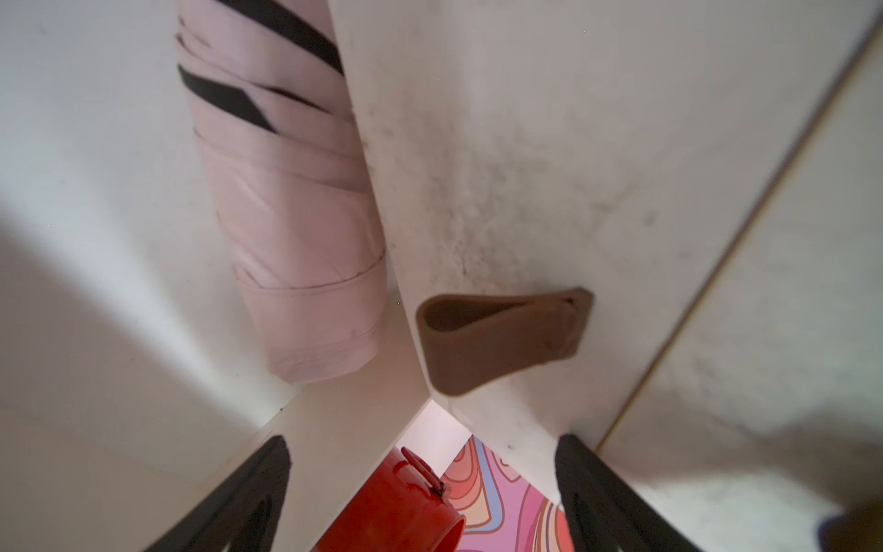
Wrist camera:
left or right of the jaws: the red bucket at 400,516 Answer: Left, judging by the image.
Along the approach direction, how far must the gripper still advance to reach the red bucket at 400,516? Roughly is fine. Answer: Estimated 35mm.
